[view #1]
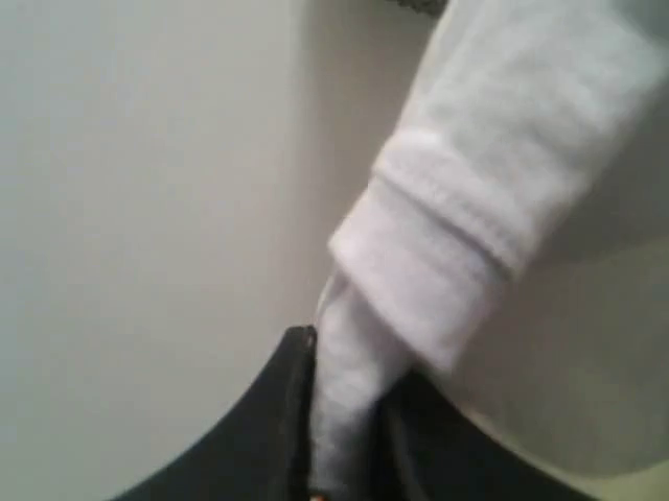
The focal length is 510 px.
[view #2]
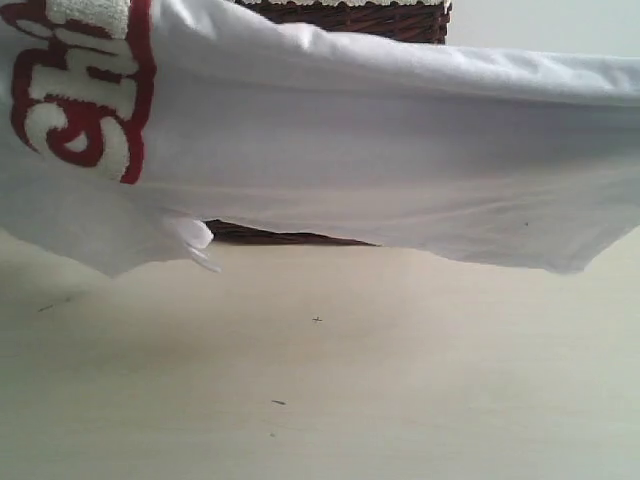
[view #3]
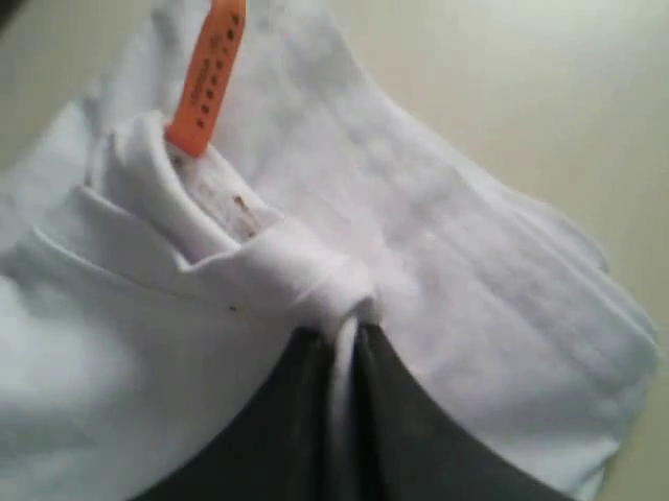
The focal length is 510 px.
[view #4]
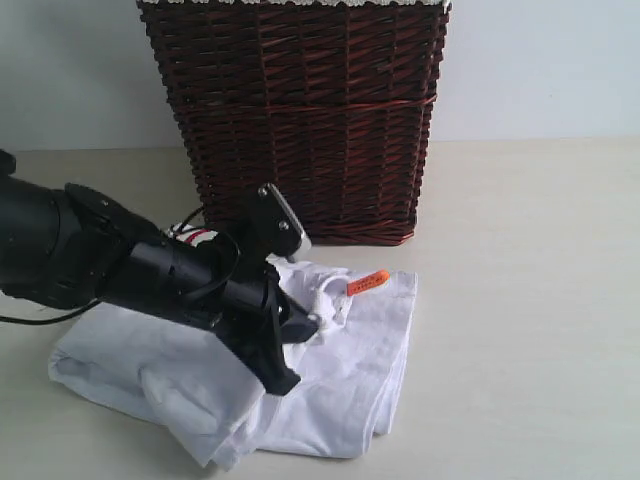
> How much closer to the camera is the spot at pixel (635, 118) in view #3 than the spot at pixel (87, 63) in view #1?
8 in
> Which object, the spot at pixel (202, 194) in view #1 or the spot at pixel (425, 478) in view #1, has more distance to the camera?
the spot at pixel (202, 194) in view #1
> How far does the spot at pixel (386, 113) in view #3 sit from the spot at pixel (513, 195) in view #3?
2 in
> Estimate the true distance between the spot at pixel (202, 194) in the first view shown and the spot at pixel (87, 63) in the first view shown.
5 in
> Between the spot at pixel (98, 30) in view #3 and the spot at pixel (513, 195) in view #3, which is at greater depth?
the spot at pixel (98, 30) in view #3
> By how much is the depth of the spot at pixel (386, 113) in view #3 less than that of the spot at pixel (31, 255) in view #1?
8 in
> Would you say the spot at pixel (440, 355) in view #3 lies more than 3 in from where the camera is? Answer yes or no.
yes
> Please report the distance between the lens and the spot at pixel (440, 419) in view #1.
3 in
